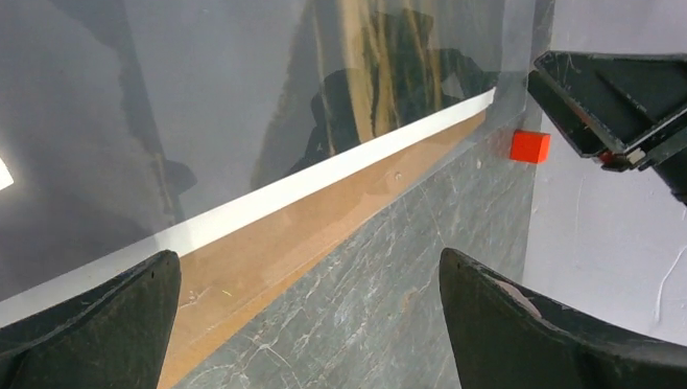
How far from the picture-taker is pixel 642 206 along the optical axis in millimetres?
484

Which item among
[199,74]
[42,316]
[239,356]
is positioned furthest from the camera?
[239,356]

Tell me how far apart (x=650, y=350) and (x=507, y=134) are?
1.161ft

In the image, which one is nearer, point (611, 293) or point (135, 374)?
point (135, 374)

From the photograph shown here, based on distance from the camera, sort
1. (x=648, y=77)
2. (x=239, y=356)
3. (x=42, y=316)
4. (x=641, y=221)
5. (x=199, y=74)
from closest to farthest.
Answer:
(x=42, y=316) → (x=199, y=74) → (x=239, y=356) → (x=648, y=77) → (x=641, y=221)

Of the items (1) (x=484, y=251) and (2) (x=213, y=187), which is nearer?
(2) (x=213, y=187)

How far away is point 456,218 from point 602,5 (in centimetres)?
25.6

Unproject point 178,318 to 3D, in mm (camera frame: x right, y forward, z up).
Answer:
(-62, 163, -46)

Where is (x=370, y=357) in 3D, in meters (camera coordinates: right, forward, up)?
(0.017, 0.300, -0.108)

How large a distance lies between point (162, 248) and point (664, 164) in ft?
1.06

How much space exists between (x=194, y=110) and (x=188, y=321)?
0.260 feet

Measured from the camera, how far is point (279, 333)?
21.9 cm

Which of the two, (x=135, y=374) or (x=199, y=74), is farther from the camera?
(x=199, y=74)

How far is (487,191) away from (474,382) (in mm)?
298

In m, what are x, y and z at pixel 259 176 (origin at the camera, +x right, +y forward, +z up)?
(-0.034, 0.180, 0.007)

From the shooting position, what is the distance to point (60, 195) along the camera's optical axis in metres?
0.12

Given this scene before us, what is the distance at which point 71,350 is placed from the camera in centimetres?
7.8

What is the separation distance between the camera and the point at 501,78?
35.8 centimetres

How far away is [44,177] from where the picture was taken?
0.385 ft

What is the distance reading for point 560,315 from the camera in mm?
92

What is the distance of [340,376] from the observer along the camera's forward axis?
0.28 meters

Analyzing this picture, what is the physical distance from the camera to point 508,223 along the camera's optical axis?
1.539ft

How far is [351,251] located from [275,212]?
7.4 cm
